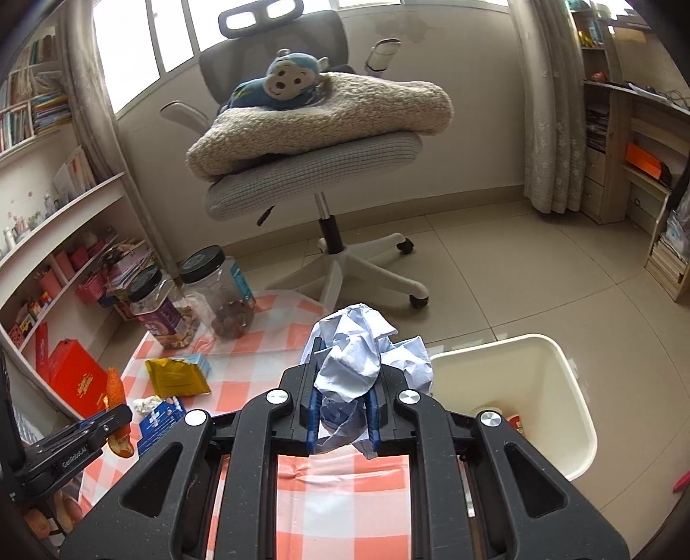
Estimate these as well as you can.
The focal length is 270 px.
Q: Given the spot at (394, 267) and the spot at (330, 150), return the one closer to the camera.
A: The spot at (330, 150)
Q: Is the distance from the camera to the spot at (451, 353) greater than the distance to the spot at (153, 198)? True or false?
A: False
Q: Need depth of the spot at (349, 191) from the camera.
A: 47.8 inches
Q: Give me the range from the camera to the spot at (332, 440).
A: 3.3 inches
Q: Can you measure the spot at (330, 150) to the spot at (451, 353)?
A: 15.4 inches
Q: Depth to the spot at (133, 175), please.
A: 40.5 inches
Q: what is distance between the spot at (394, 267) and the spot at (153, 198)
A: 51.4 inches
